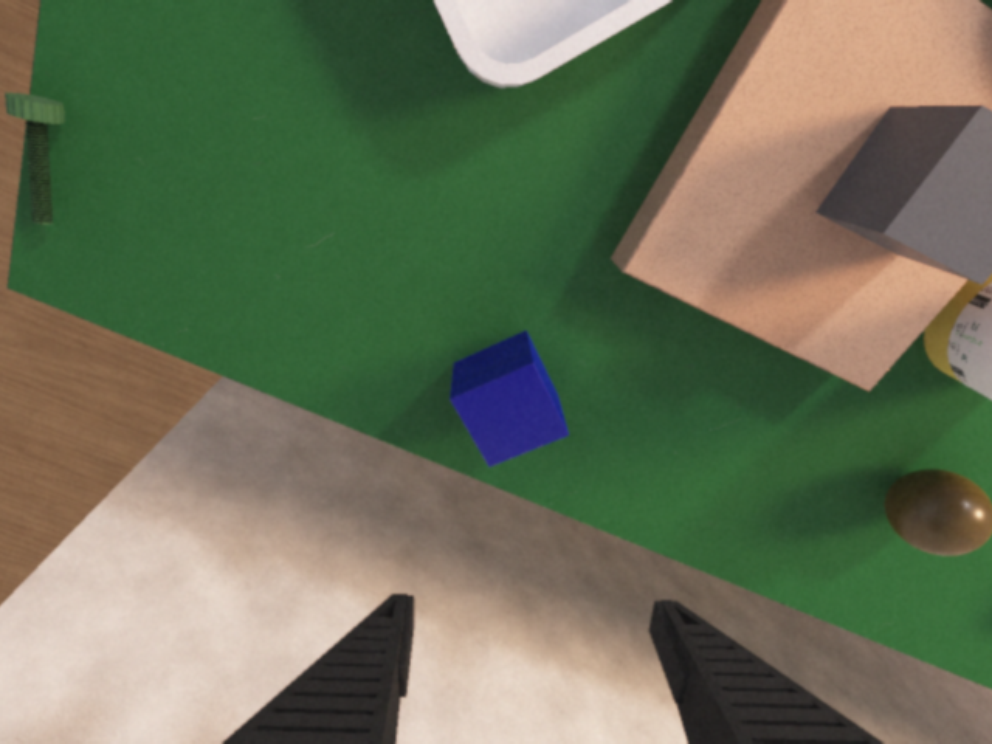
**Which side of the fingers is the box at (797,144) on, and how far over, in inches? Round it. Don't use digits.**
four inches to the right

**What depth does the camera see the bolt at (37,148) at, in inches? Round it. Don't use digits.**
nine inches

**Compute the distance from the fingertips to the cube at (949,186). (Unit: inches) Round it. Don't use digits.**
seven inches

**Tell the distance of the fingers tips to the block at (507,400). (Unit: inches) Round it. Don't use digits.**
four inches

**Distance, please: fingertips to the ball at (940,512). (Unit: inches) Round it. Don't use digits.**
nine inches

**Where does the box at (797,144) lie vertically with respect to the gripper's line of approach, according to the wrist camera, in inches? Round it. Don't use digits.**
five inches up

